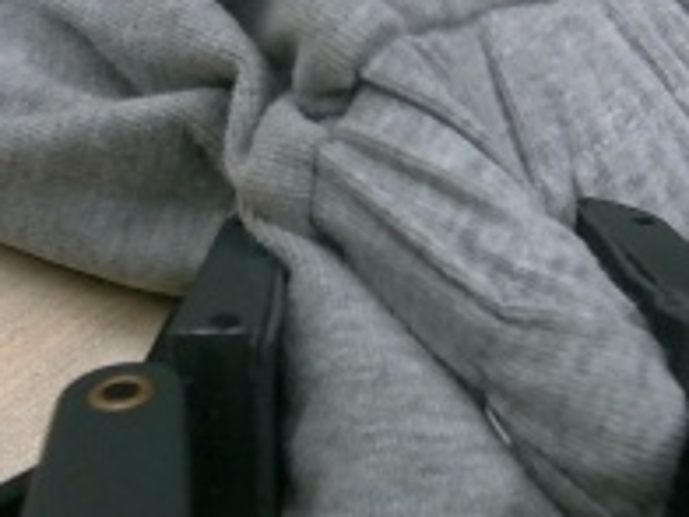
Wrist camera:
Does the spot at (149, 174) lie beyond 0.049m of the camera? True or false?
true
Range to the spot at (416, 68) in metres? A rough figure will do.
about 0.09m
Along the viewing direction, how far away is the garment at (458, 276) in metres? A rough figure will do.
about 0.08m
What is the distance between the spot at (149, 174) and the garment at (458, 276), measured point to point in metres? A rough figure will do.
about 0.04m
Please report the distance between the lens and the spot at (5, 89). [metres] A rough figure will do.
about 0.10m
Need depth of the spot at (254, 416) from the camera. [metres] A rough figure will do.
about 0.07m
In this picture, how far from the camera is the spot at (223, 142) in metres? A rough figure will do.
about 0.09m
